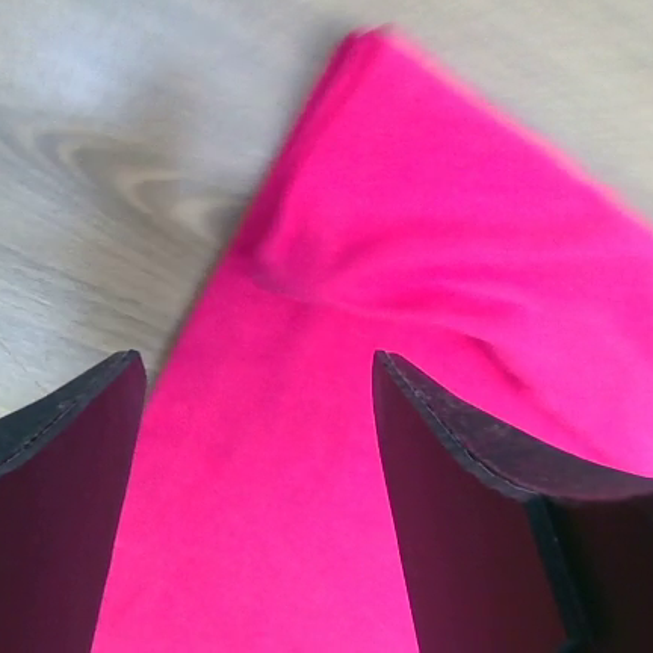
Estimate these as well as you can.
Left or right: where is the cloth at x=413, y=229 relative to the jaws?
A) right
B) left
A

By how much should the gripper move forward to bring its tips level with the cloth at x=413, y=229?
A) 7.0 centimetres
B) 1.8 centimetres
C) 2.8 centimetres
D) 4.4 centimetres
A

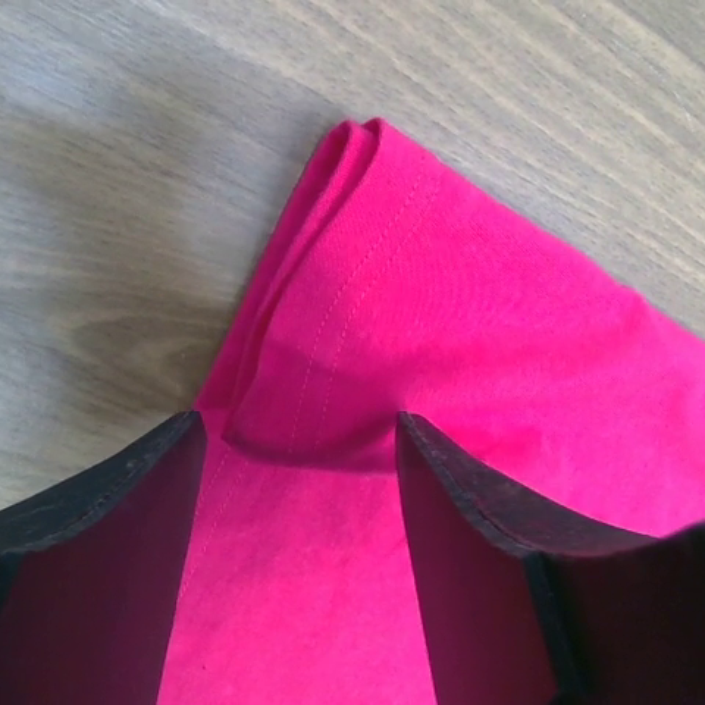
Left or right: where is the cloth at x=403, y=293 relative to the jaws?
A) left
B) right
B

By how much should the gripper move forward to bring its tips level with the cloth?
A) 0.5 centimetres
B) 0.9 centimetres
C) 1.7 centimetres
D) 3.3 centimetres
D

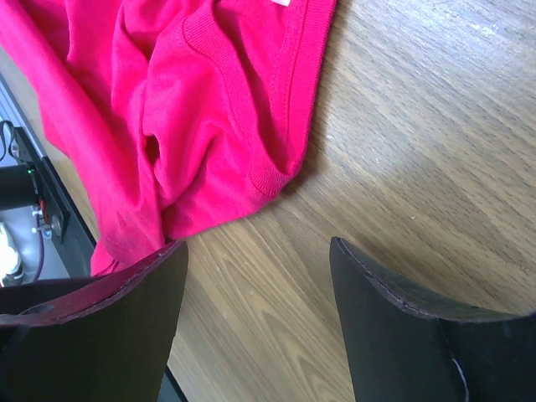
Left or right: where is the fabric at x=176, y=102 relative to the jaws?
A) right
B) left
B

By how much should the gripper move forward to bring its tips level with the fabric at x=176, y=102?
A) 8.7 centimetres
B) 1.8 centimetres
C) 4.0 centimetres
A

